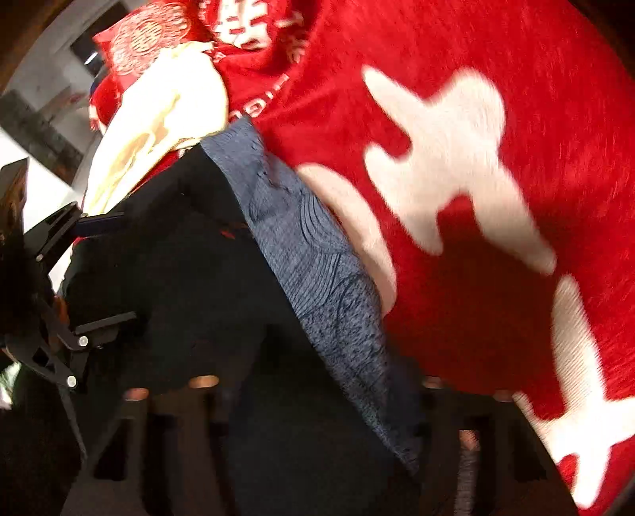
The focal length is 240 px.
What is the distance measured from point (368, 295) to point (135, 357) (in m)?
0.137

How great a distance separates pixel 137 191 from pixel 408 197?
234 mm

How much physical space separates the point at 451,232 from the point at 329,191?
0.082 meters

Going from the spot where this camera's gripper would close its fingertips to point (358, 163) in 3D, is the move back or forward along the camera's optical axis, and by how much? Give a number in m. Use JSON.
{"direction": "forward", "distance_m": 0.028}

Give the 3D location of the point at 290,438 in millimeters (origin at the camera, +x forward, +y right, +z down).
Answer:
(84, -12, 70)

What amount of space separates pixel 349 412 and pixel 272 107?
0.968 feet

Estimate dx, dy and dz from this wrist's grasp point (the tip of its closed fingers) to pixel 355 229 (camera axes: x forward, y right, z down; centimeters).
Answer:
(1.2, 1.9, -6.1)

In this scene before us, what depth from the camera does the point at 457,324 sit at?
10.8 centimetres

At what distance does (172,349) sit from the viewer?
10.9 centimetres

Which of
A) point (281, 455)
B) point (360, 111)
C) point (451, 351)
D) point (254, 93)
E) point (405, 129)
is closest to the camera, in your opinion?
point (281, 455)

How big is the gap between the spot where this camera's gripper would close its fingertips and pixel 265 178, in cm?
10.2

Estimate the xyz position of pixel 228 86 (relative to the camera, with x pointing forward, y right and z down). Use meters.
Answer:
(0.261, -0.130, -0.264)

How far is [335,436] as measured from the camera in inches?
3.35

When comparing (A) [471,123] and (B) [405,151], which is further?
(B) [405,151]

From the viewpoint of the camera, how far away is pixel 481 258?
106mm

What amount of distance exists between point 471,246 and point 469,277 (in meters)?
0.016

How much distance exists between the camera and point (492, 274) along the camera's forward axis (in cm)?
10.2

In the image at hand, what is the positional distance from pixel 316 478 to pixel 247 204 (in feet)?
0.487

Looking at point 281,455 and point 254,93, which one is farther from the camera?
point 254,93

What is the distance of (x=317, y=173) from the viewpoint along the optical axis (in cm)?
16.5

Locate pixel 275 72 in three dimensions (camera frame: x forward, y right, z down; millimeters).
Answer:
(249, -60, -268)

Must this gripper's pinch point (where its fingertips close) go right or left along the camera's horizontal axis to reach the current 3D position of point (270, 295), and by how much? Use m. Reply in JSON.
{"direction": "left", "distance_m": 0.025}

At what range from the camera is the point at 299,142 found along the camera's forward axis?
0.184 metres

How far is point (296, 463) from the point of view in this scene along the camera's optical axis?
0.256 feet

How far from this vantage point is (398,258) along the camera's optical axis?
12.8cm

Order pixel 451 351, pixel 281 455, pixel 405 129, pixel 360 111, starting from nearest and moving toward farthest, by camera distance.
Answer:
pixel 281 455 < pixel 451 351 < pixel 405 129 < pixel 360 111

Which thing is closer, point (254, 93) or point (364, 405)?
point (364, 405)
